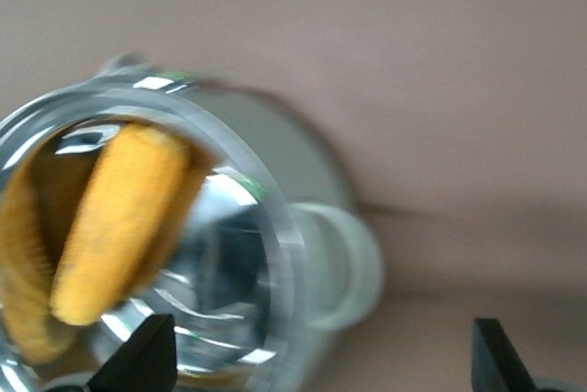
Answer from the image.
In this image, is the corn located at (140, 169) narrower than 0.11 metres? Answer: Yes.
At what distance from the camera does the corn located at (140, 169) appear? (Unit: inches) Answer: Approx. 12.0 inches.
